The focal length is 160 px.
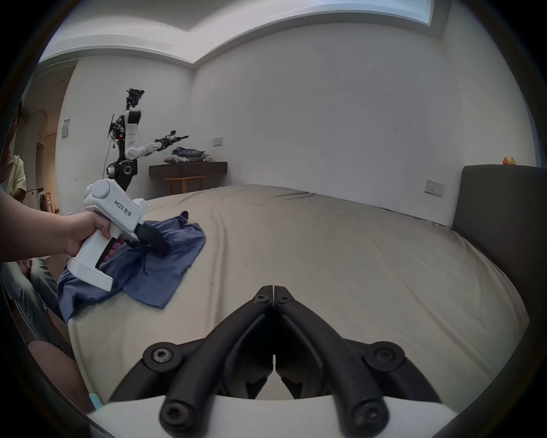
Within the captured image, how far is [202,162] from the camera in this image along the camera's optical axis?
1.45 metres

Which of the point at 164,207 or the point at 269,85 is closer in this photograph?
the point at 164,207

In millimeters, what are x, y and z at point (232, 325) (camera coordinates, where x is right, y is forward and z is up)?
(-19, 64, -50)

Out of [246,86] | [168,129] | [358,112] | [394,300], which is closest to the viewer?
[394,300]

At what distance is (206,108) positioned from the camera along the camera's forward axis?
5.499 ft

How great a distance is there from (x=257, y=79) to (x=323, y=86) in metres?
0.71

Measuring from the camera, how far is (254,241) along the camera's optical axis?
0.46 meters

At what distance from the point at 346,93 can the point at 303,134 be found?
1.696 feet

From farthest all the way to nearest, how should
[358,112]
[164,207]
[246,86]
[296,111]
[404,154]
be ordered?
[246,86], [296,111], [358,112], [404,154], [164,207]

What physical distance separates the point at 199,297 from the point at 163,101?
2.58 meters

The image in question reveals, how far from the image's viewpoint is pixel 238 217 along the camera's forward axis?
649 mm

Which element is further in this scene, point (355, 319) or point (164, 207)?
point (164, 207)

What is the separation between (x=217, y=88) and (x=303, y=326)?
233.1 cm

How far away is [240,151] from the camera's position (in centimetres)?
158.1

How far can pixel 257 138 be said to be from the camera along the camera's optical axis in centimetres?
144.7

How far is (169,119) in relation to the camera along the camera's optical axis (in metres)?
1.68

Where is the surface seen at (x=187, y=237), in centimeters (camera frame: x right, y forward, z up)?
(-23.3, 39.5, -5.0)

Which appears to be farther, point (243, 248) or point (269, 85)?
point (269, 85)

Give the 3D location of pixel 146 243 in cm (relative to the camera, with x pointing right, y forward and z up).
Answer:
(-29.9, 30.0, -5.6)

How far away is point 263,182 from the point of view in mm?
1535

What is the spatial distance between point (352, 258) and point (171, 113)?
2.65 meters

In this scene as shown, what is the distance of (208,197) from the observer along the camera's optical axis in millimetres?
989

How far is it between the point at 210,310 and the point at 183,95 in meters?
2.77
